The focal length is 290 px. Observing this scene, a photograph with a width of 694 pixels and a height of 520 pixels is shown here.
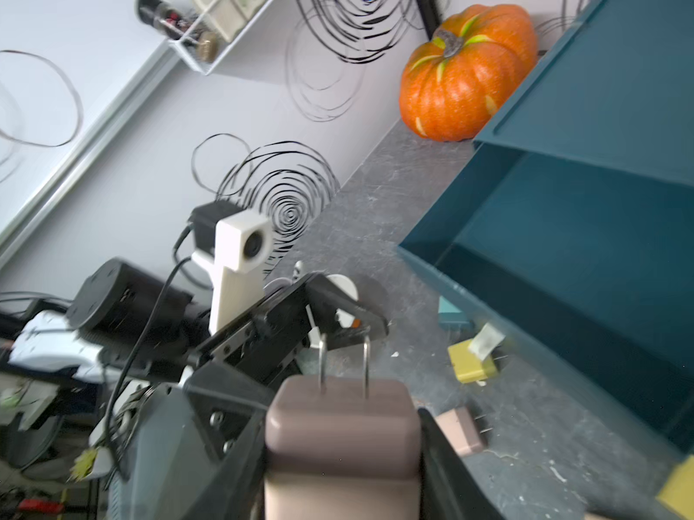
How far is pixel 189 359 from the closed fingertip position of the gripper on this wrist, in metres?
0.145

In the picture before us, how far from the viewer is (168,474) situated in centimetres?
55.8

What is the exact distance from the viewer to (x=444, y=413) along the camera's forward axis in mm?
343

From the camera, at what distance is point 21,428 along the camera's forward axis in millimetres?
976

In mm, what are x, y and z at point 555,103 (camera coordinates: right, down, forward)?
(154, -107, 218)

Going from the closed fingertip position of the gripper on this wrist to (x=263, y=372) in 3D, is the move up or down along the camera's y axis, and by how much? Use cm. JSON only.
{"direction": "down", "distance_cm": 3.2}

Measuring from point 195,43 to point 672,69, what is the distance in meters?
0.528

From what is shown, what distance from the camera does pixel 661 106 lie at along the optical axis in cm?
17.8

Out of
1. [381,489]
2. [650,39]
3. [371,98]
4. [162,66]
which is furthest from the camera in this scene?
[371,98]

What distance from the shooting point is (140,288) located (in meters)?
0.218

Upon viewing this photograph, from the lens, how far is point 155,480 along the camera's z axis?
1.863 ft

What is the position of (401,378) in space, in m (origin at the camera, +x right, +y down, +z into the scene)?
(0.076, 0.155, 0.409)

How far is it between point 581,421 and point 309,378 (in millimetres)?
342

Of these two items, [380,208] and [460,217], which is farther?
[380,208]

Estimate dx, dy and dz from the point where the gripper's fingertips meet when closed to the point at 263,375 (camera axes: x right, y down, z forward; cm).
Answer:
(-6.4, 3.5, 13.4)

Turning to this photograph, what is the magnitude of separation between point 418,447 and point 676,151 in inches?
8.21

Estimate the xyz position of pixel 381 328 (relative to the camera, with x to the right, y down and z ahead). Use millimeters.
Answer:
(26, 50, 228)

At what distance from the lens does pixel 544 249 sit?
240 mm

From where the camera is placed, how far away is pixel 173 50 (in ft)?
1.526

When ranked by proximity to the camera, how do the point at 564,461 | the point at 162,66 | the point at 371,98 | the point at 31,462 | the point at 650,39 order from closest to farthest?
1. the point at 650,39
2. the point at 564,461
3. the point at 162,66
4. the point at 371,98
5. the point at 31,462

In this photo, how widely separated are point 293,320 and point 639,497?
1.076 ft

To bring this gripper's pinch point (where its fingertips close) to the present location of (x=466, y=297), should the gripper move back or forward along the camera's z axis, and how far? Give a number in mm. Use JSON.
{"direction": "forward", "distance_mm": 97}

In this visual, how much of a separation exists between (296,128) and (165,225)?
341 millimetres

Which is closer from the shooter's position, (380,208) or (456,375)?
(456,375)

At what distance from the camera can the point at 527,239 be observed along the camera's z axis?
0.251 m

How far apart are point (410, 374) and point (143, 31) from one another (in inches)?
25.08

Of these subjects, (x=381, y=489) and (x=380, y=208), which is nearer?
(x=381, y=489)
